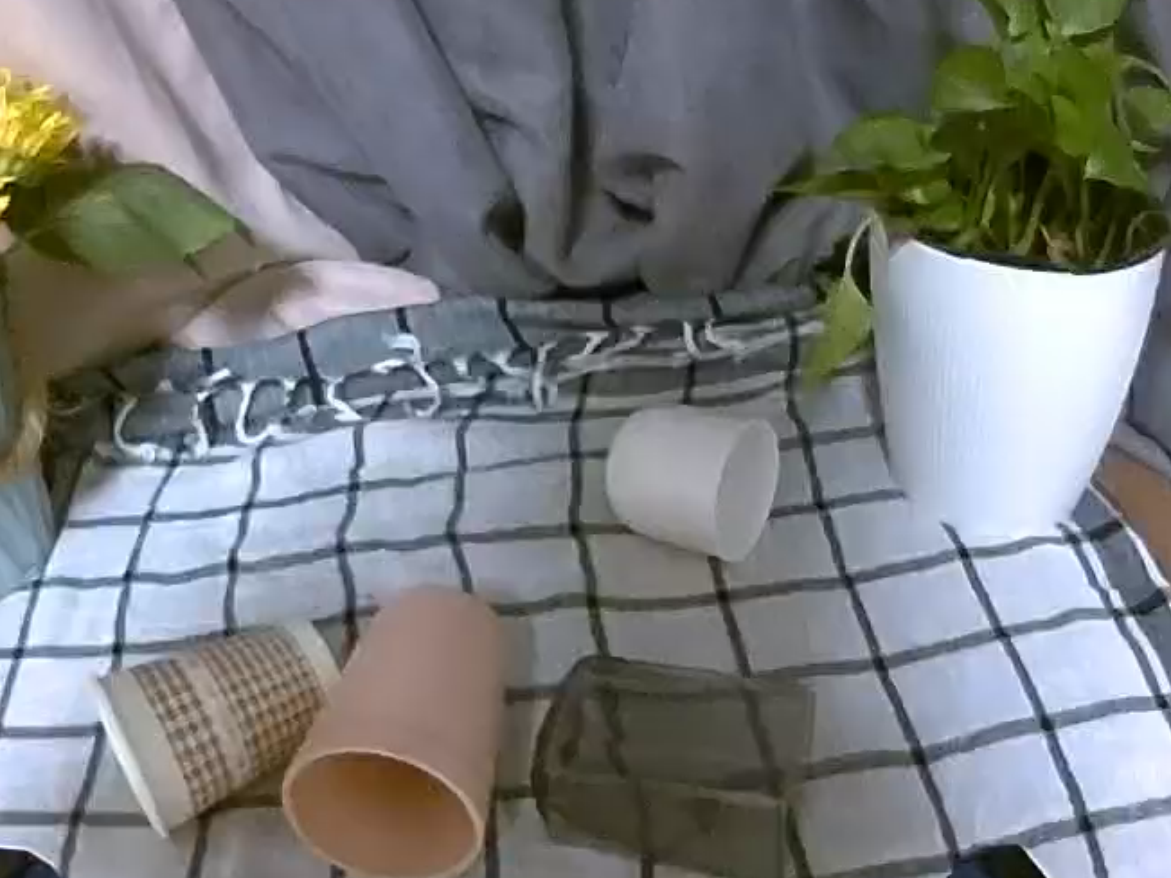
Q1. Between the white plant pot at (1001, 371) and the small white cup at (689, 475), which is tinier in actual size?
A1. The small white cup

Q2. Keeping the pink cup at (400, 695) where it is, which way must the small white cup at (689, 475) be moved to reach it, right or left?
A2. Left

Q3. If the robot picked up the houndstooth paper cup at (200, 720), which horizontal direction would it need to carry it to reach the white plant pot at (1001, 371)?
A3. Right

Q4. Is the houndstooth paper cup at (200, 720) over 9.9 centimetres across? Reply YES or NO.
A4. NO

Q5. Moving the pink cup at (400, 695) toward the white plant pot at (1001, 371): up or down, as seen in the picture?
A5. Up

